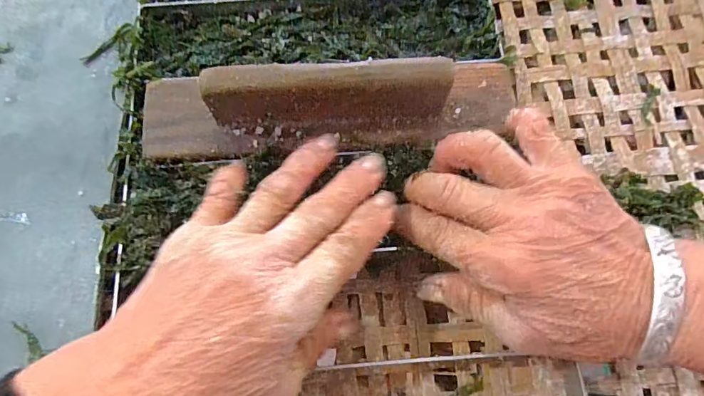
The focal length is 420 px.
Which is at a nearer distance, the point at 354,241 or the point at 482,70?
the point at 354,241

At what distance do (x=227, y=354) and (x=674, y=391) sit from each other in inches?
9.63

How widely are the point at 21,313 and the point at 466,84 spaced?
0.918 feet

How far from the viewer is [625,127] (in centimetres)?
28.1

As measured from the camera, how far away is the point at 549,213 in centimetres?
18.8

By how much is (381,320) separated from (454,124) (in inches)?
4.90

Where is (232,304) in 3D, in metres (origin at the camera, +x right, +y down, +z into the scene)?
(-0.045, 0.040, 0.161)

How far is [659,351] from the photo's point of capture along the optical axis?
0.181m

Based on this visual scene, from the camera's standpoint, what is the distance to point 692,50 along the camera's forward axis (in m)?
0.296

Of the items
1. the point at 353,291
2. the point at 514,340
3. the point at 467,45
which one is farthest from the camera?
the point at 467,45

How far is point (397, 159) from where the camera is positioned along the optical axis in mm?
252

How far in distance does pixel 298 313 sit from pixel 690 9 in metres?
0.352

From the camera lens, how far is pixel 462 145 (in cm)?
21.0

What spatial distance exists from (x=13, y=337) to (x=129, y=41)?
18.8 cm

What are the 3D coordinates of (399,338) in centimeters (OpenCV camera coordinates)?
(2.7, 8.1, 24.5)

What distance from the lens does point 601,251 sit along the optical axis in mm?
187

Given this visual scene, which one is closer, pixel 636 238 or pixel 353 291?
pixel 636 238

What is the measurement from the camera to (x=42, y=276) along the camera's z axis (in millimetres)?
228

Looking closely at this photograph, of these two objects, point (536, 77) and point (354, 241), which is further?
point (536, 77)

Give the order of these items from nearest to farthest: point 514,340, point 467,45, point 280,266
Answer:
point 280,266 < point 514,340 < point 467,45

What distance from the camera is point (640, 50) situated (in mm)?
298

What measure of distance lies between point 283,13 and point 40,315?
236 mm

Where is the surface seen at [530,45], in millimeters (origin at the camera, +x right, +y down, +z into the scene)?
(127, -109, 303)
